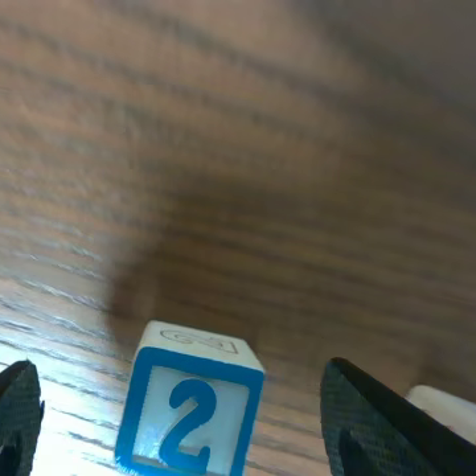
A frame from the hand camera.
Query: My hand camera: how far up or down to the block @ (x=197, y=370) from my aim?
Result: 0.6cm up.
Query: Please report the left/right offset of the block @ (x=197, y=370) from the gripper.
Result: 0.5cm right.
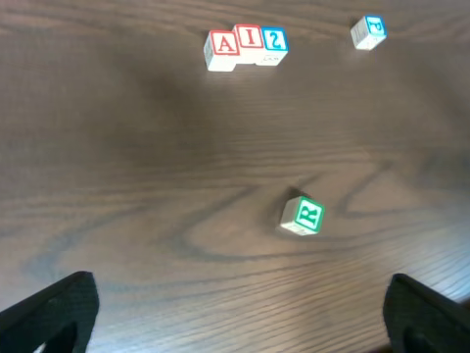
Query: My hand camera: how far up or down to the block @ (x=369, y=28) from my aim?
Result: 6.5cm up.
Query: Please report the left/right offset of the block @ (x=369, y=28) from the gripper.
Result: 16.9cm right.
